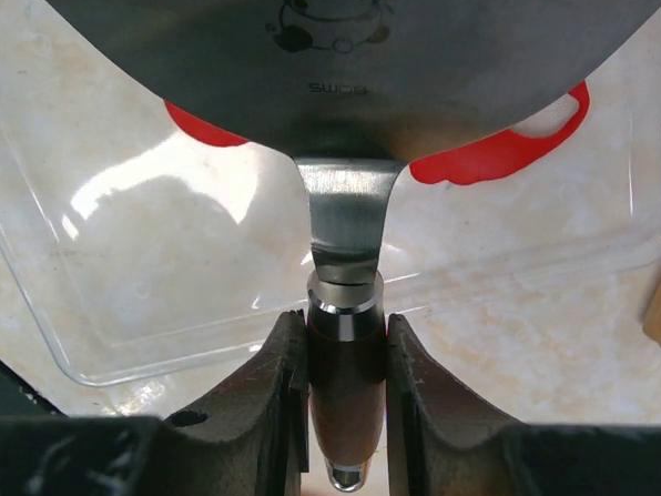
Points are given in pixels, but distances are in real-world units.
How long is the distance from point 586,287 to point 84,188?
1.023 ft

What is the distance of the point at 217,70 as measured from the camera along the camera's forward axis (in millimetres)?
83

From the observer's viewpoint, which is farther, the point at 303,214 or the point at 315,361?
the point at 303,214

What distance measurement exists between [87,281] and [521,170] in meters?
0.273

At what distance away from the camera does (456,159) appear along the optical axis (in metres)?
0.266

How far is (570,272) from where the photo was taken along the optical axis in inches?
11.50

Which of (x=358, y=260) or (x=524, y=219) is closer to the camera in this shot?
(x=358, y=260)

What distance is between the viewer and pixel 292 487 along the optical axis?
9.6 cm

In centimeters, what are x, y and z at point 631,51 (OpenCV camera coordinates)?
(16.4, -10.7, 24.9)

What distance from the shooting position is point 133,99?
0.270 metres

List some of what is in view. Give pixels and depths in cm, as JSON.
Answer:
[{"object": "dough", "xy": [497, 154], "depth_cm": 26.1}, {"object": "metal scraper", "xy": [358, 54], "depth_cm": 7.7}]

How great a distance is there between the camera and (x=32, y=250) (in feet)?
0.991

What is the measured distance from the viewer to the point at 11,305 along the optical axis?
31.5 centimetres

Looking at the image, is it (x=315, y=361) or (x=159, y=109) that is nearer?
(x=315, y=361)

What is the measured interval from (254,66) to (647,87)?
264 millimetres

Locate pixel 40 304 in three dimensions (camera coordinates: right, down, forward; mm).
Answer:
(-183, 36, 314)

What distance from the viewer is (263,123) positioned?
0.094 metres

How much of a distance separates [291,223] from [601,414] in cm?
25.8
